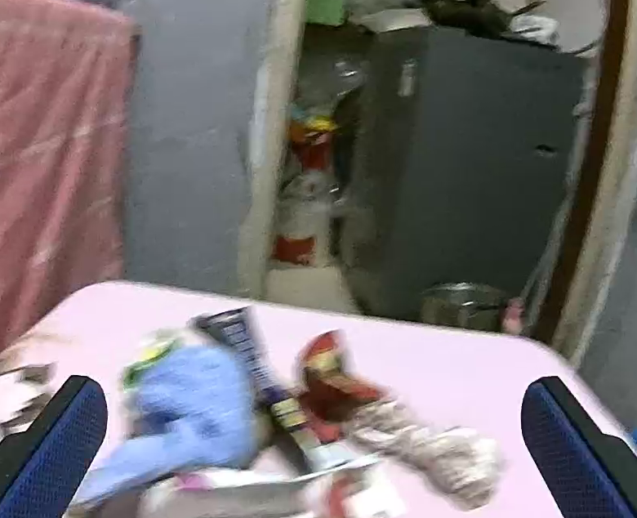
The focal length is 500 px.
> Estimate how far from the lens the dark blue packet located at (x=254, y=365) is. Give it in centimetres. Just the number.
27.7
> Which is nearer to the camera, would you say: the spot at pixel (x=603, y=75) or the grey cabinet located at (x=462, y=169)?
spot at pixel (x=603, y=75)
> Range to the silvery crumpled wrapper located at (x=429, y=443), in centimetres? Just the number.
27.1
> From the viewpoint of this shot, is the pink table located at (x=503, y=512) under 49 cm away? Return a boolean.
true
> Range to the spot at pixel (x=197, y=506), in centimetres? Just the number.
19.6
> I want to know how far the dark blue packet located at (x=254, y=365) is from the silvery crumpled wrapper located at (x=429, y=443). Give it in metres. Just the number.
0.110
